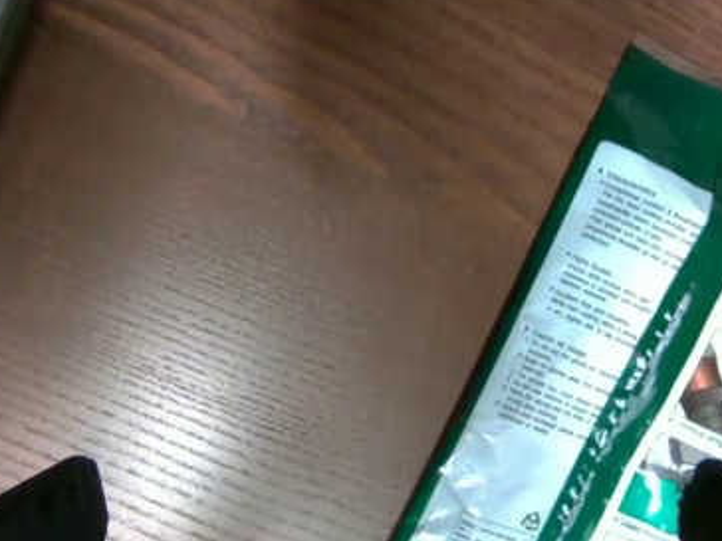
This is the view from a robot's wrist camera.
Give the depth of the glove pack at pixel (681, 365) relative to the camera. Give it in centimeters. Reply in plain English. The camera sees the glove pack at pixel (681, 365) at a depth of 25.1 centimeters.
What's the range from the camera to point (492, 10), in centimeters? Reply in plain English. The depth of point (492, 10) is 24.3 centimeters.
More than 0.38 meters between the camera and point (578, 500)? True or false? false
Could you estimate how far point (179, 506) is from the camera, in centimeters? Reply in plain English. In camera coordinates, point (179, 506) has a depth of 26.2 centimeters.
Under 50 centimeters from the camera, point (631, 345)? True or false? true
